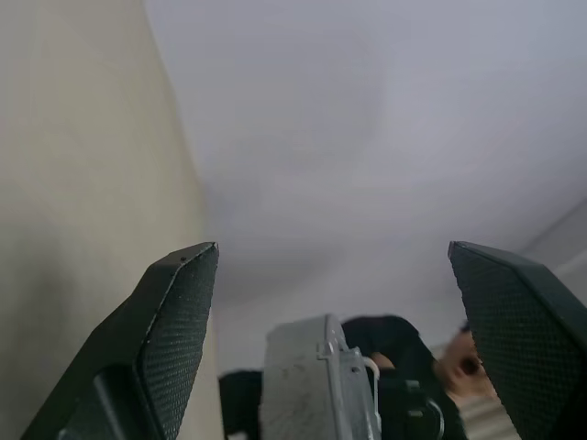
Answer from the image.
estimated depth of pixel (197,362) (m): 0.088
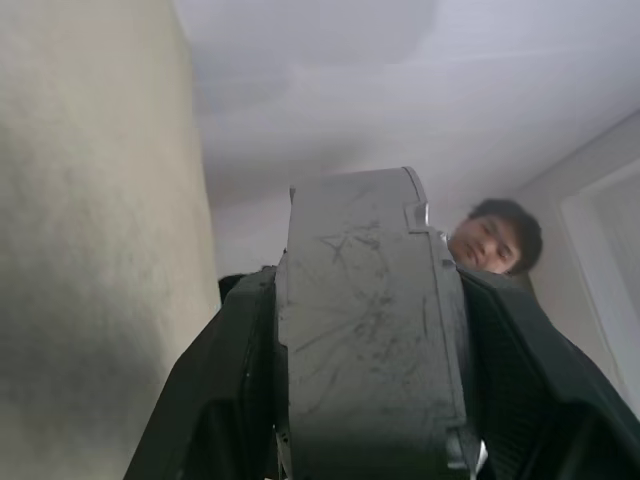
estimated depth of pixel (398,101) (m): 0.866
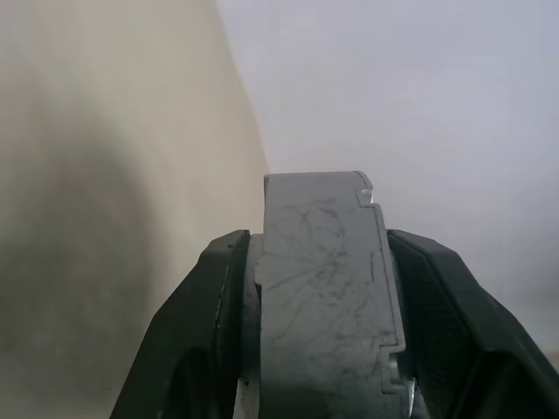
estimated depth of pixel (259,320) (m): 0.079
